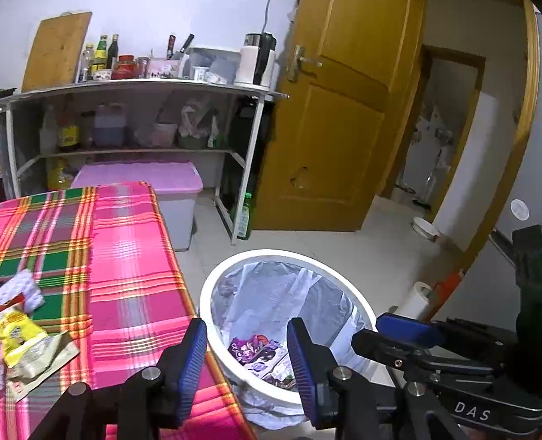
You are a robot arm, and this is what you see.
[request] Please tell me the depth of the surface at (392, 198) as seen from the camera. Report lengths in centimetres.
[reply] 282.3
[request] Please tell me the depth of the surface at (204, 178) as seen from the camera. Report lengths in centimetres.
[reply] 145.0
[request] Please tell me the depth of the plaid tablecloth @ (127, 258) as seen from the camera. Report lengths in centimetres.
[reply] 26.2
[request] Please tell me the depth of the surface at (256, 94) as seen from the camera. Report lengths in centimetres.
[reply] 91.2
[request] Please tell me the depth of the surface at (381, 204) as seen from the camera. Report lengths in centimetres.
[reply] 249.5
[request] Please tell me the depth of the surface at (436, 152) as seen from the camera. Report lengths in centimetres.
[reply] 291.3
